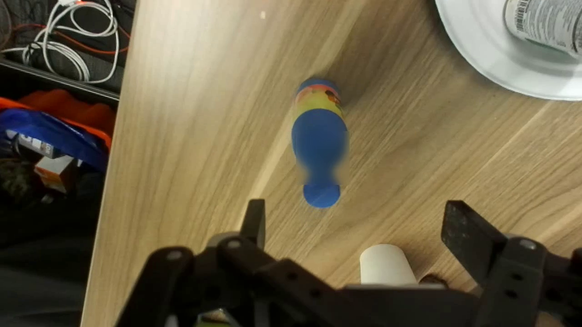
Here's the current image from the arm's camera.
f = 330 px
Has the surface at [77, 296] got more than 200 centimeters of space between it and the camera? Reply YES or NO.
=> NO
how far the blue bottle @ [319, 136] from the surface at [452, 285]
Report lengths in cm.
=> 29.1 centimeters
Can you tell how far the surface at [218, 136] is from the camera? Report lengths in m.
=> 0.266 meters
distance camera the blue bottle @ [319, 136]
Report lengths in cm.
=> 17.8 centimeters
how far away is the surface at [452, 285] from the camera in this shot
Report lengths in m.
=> 0.368 meters
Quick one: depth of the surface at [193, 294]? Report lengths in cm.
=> 10.9 centimeters
